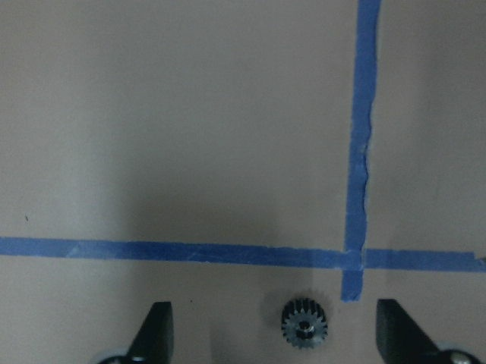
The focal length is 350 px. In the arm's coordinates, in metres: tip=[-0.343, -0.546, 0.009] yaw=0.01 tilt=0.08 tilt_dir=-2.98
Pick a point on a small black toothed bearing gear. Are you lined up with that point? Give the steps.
Small black toothed bearing gear: pixel (304, 324)
Spot straight below the gripper: (272, 294)
Error right in the image ≈ 0.015 m
Error up in the image ≈ -0.011 m
Image right, in the arm's axes = (cos(yaw), sin(yaw)) = (cos(0.01), sin(0.01)) = (1.000, 0.010)
Image up, in the arm's axes = (-sin(yaw), cos(yaw)) = (-0.010, 1.000)
Move = error right · image right + error up · image up = 0.015 · (1.000, 0.010) + (-0.011) · (-0.010, 1.000) = (0.015, -0.011) m
Target = tip + move = (-0.343, -0.546) + (0.015, -0.011) = (-0.328, -0.557) m
Distance to move = √(0.015² + (-0.011)²) = 0.019 m
Lined up (within 0.02 m)? 0.019 < 0.02, so yes
